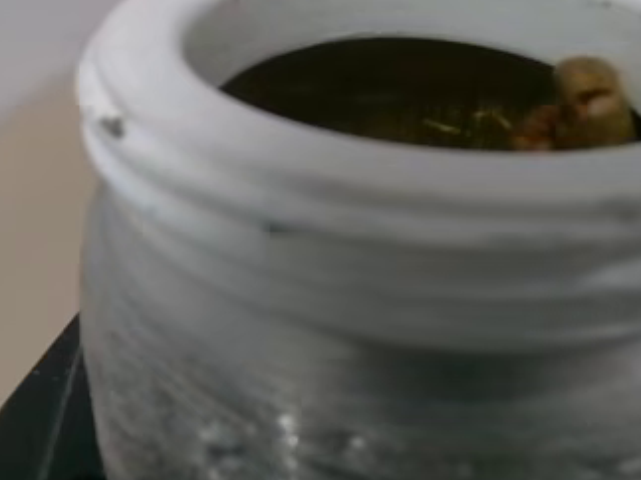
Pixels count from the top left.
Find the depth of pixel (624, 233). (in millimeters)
75 mm.
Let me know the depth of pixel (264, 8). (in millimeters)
71 mm.
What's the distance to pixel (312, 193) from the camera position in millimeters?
76 mm.
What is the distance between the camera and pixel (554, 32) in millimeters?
71 mm.
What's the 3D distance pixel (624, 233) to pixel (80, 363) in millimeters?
52 mm.
